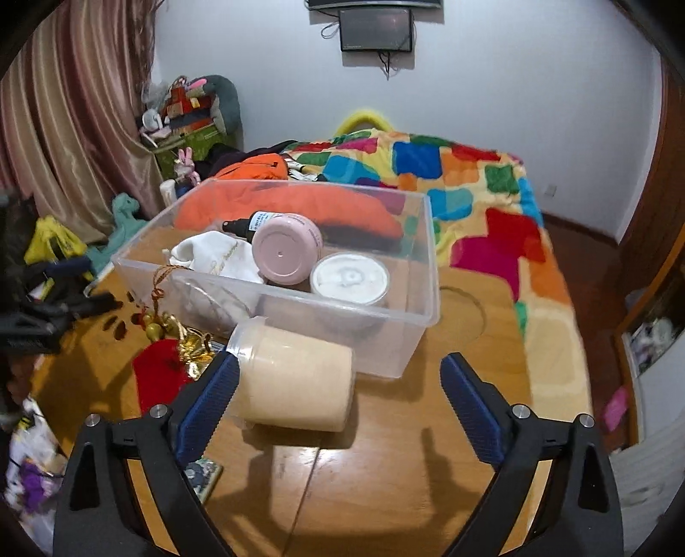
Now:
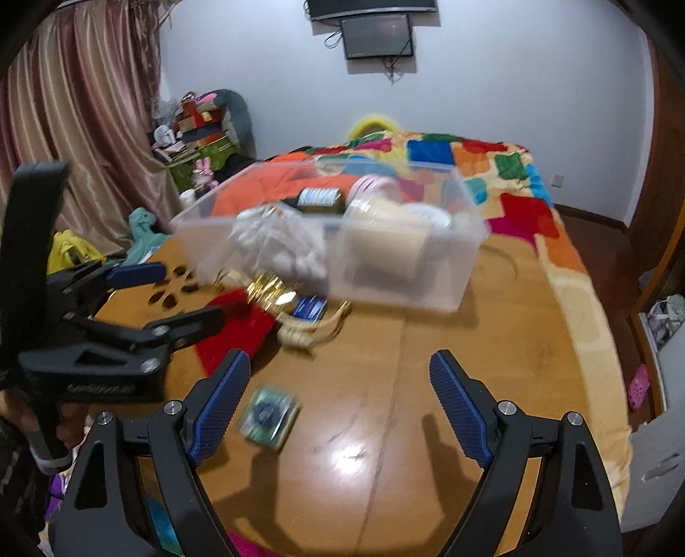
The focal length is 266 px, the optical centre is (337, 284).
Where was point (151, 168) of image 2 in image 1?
[136, 153]
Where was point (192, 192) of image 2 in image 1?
[172, 182]
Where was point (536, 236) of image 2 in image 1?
[520, 260]
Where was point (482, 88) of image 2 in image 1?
[481, 91]
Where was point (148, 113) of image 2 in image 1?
[137, 96]
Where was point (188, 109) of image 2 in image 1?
[177, 95]
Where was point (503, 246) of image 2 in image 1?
[473, 289]
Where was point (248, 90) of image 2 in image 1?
[239, 77]
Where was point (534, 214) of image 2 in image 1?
[521, 235]
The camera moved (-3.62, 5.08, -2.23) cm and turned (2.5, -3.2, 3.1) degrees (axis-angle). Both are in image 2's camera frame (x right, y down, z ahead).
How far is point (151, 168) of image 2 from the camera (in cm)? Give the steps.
In image 1: (136, 153)
Lens distortion: too large to triangulate
Estimated depth ≈ 139.7 cm
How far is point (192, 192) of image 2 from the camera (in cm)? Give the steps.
In image 1: (172, 182)
Lens distortion: too large to triangulate
Estimated depth ≈ 99.7 cm
